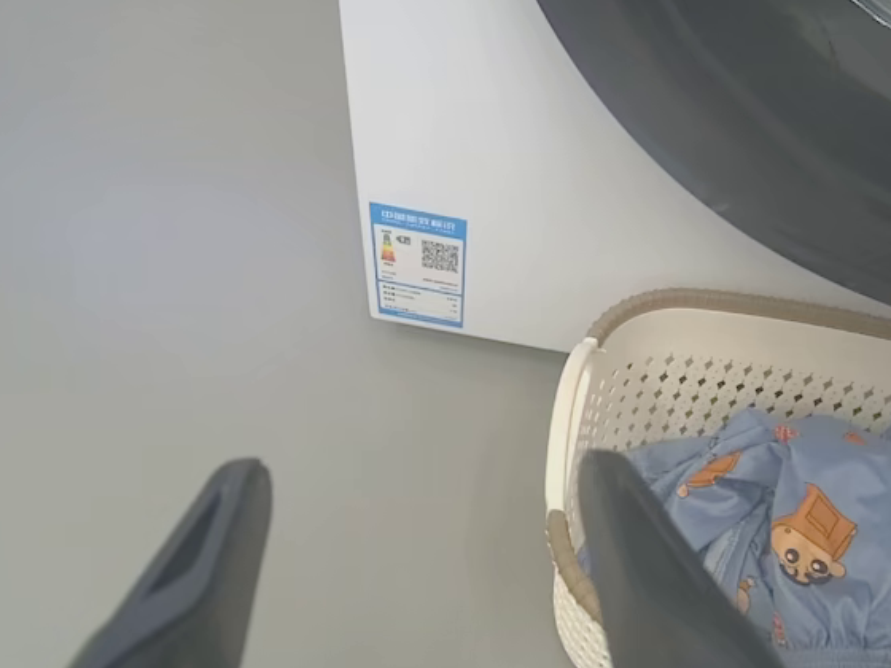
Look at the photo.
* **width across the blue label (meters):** 0.06
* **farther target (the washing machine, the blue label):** blue label
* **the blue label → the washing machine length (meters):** 0.14
